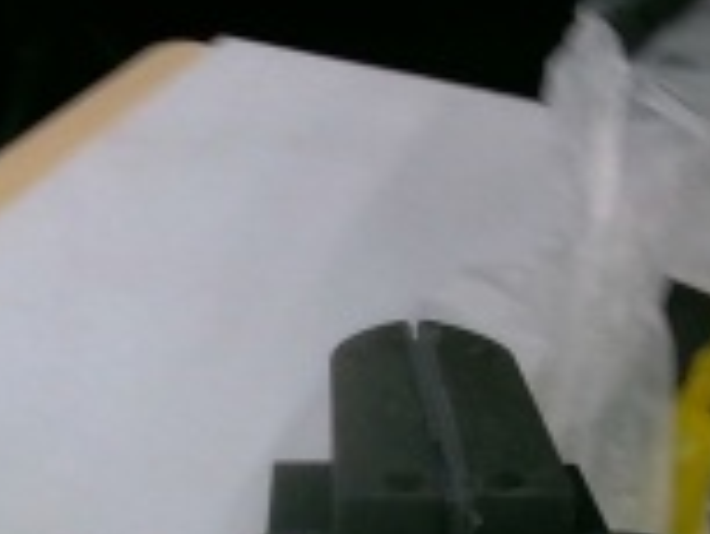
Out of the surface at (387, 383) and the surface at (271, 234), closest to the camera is the surface at (387, 383).
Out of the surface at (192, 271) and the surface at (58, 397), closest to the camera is the surface at (58, 397).
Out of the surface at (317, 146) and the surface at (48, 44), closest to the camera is the surface at (317, 146).
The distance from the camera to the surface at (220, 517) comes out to 35.5 cm.
